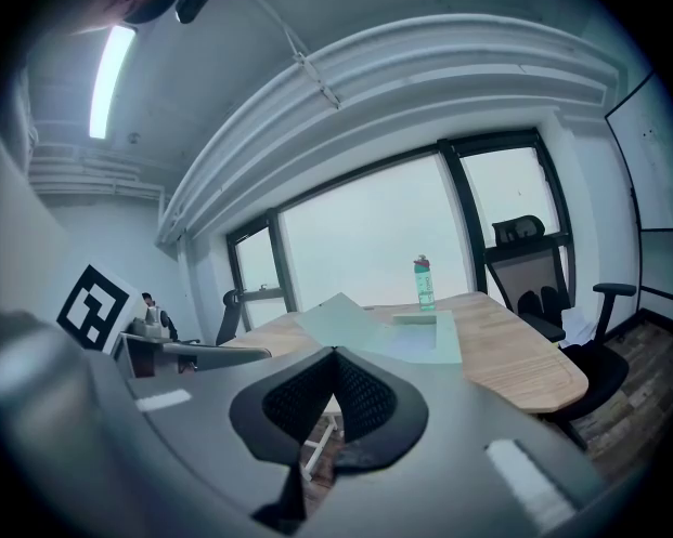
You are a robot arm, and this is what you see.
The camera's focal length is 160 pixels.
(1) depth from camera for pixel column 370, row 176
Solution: roughly 1.23 metres
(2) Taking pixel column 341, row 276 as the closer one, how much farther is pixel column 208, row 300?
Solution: roughly 0.52 metres
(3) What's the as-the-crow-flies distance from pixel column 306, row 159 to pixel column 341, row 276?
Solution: roughly 0.99 metres
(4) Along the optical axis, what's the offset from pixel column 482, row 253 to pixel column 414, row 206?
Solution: roughly 0.23 metres
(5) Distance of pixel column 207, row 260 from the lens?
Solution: roughly 1.84 metres
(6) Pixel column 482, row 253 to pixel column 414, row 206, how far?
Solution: roughly 0.59 metres
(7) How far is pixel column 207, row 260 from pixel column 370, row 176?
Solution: roughly 2.19 metres
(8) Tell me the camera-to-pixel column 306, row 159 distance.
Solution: roughly 1.07 metres
